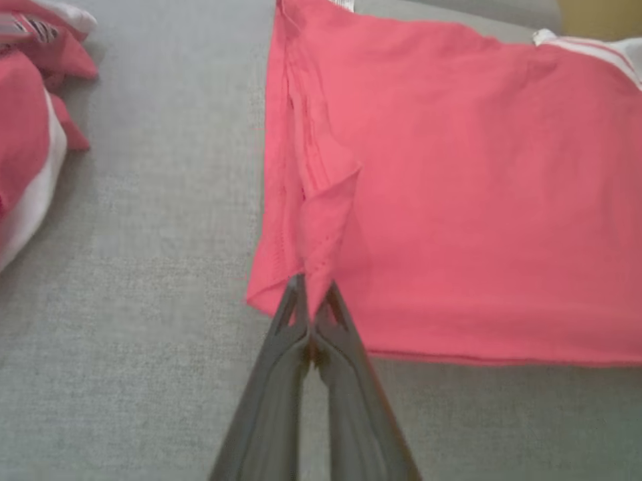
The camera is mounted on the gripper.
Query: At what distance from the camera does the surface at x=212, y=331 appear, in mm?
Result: 158 millimetres
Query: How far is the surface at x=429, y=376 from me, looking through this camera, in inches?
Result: 6.8 inches
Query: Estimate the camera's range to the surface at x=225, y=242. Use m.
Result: 0.177 metres
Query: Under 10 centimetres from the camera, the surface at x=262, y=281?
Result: Nope
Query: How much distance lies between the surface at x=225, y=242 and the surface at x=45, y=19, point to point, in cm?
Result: 16.4 centimetres
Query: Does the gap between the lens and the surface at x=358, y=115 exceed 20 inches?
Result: Nope
